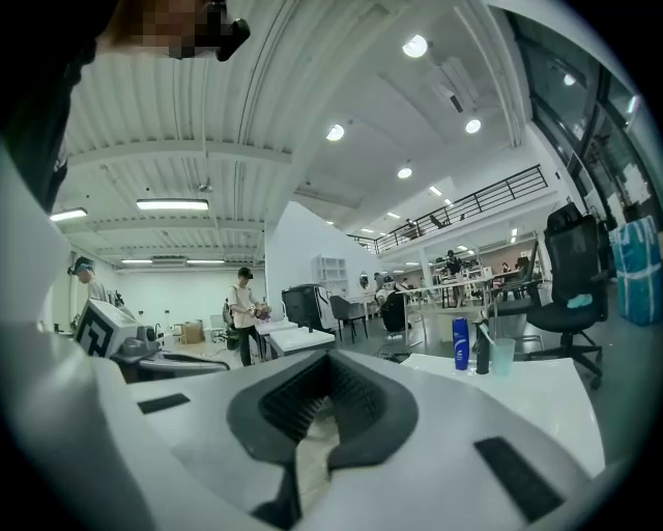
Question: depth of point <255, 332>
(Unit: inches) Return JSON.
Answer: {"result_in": 79.8}

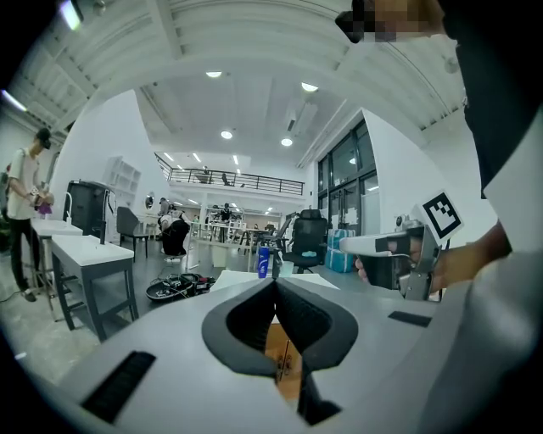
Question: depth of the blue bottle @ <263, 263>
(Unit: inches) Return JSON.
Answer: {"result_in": 26.1}

